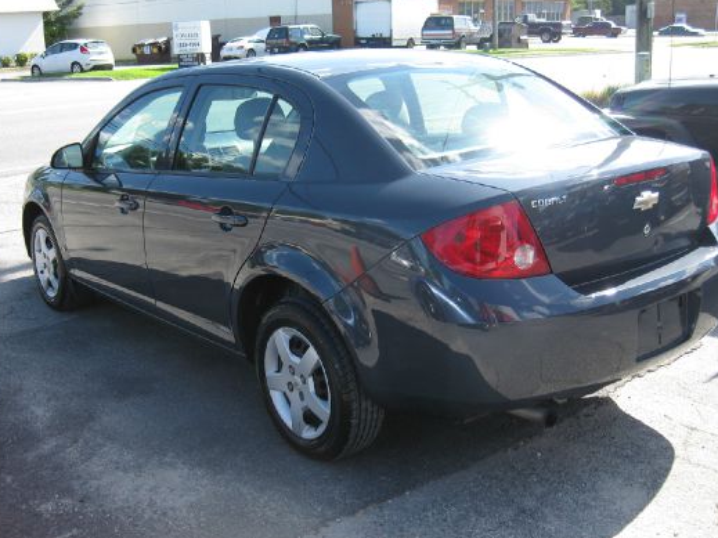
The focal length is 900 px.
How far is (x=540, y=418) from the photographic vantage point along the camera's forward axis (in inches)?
137

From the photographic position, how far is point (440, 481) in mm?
3658

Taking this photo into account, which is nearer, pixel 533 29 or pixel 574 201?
pixel 574 201

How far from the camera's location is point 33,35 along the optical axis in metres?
54.3

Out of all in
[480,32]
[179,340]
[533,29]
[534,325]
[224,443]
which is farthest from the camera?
[533,29]

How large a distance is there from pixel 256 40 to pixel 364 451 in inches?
1746

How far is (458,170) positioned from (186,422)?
1831 mm

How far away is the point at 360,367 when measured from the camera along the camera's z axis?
11.4 feet

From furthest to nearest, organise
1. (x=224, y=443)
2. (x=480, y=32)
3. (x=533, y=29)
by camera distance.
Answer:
(x=533, y=29), (x=480, y=32), (x=224, y=443)

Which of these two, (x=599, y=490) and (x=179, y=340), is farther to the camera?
(x=179, y=340)

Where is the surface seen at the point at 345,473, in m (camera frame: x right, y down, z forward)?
(-0.06, 0.85, 3.76)

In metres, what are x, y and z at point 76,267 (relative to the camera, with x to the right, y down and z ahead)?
(-1.74, -0.01, 5.52)

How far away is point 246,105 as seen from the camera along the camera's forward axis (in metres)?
4.20

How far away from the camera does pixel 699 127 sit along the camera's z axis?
24.0 ft

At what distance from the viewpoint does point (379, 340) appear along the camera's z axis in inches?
133

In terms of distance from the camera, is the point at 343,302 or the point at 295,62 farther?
the point at 295,62

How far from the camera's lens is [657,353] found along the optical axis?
3.58 metres

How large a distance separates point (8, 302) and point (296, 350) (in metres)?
3.33

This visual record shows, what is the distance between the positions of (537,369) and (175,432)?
5.97ft

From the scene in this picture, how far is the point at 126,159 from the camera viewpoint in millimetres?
4948

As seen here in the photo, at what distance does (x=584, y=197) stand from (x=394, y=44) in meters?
46.1

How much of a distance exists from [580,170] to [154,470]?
2.15 m

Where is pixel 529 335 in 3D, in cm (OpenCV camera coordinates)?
(60, 23, 319)
